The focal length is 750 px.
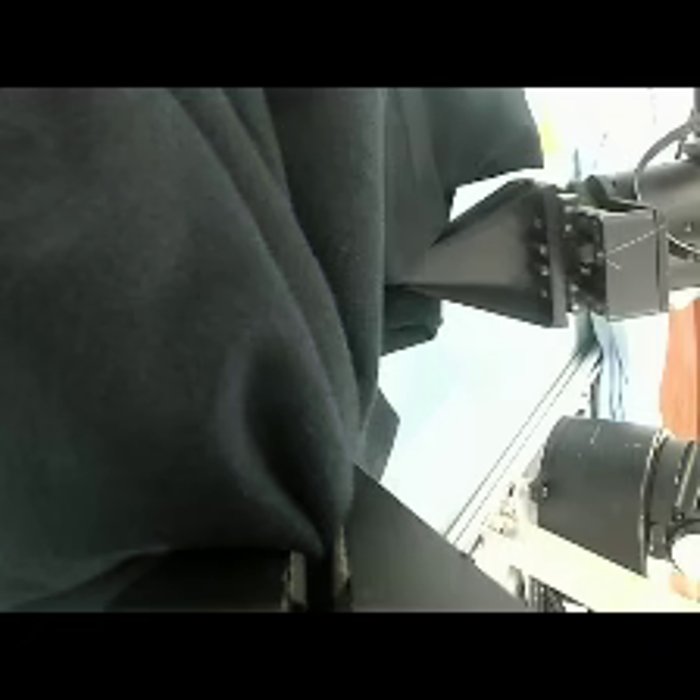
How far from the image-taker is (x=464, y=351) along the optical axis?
0.459 m

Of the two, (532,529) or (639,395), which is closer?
(532,529)

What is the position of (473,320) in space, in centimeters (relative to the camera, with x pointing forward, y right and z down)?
(46.8, 9.2, -2.6)

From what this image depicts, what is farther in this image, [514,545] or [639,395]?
[639,395]

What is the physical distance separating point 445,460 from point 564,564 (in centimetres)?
10.8

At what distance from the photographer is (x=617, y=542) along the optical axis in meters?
0.485

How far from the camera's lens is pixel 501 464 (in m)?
0.512

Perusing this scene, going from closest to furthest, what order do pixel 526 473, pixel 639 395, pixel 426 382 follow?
pixel 426 382 < pixel 526 473 < pixel 639 395

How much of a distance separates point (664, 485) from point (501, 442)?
0.104 m

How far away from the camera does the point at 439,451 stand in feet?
1.443

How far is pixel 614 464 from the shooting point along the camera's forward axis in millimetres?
507

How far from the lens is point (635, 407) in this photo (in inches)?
29.01

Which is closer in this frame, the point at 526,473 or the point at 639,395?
the point at 526,473

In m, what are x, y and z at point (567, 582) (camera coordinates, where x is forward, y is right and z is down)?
(0.460, 0.148, 0.135)

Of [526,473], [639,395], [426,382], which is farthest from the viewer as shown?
[639,395]

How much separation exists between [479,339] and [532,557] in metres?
0.146

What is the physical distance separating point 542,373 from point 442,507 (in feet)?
0.562

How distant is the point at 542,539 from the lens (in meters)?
0.499

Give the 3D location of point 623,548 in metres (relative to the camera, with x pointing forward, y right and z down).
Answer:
(0.481, 0.190, 0.119)

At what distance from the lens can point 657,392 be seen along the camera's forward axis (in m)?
0.810

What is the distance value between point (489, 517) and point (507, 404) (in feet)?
0.262

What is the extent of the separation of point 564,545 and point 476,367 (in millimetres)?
134

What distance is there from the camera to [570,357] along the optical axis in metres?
0.619
